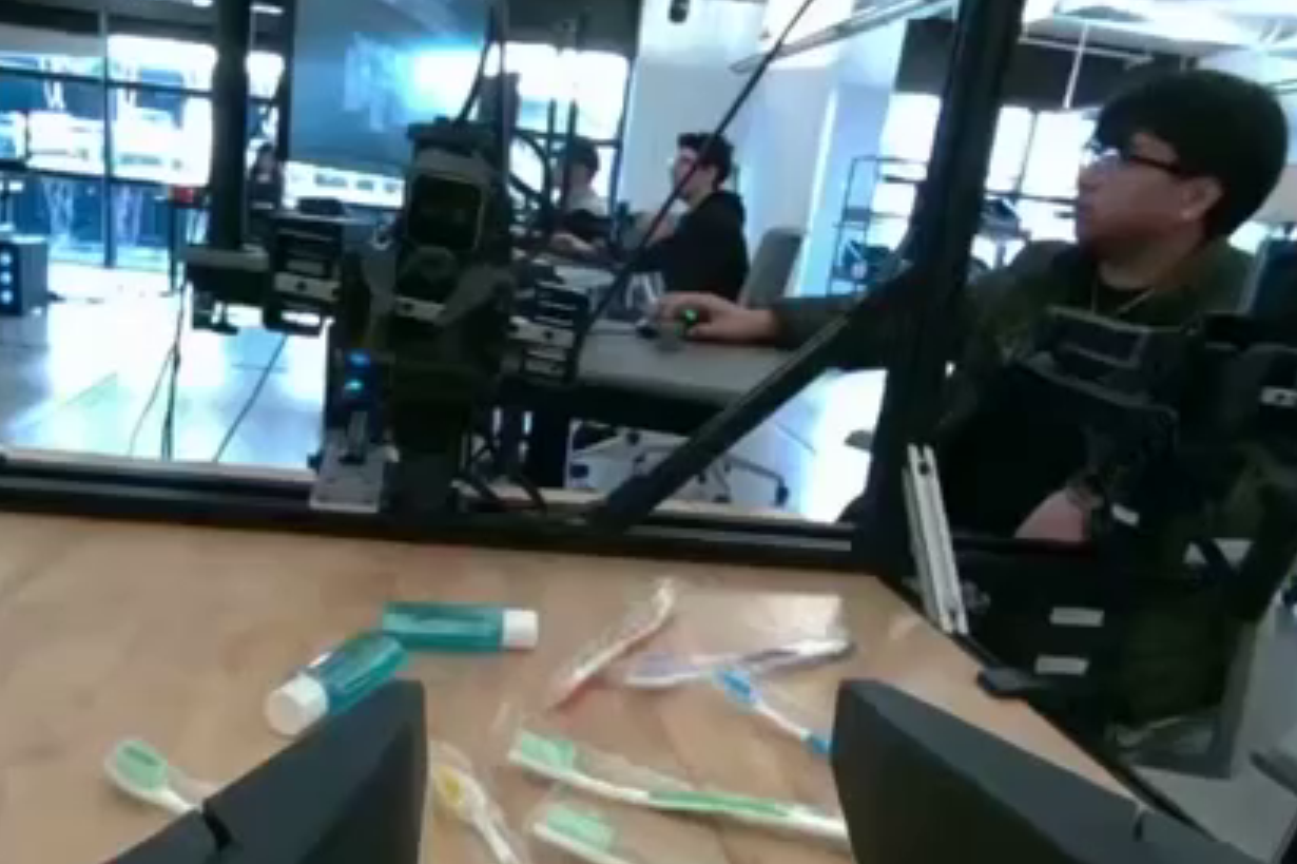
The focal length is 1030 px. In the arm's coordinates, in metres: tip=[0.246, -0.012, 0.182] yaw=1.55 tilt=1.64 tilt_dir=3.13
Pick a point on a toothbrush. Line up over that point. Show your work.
Toothbrush: pixel (147, 776)
Spot straight below the gripper: below the image
Offset right in the image ~ -0.154 m
Offset up in the image ~ 0.272 m
Image right, in the arm's axes = (cos(yaw), sin(yaw)) = (cos(1.55), sin(1.55)) = (0.021, 1.000)
Image up, in the arm's axes = (-sin(yaw), cos(yaw)) = (-1.000, 0.021)
Move = offset right * image right + offset up * image up = -0.154 * (0.021, 1.000) + 0.272 * (-1.000, 0.021) = (-0.275, -0.148) m
Target = tip + move = (0.246, -0.012) + (-0.275, -0.148) = (-0.029, -0.160) m
Distance to move = sqrt((-0.275)**2 + (-0.148)**2) = 0.312 m
Already lined up (within 0.02 m)? 0.312 >= 0.02, so no
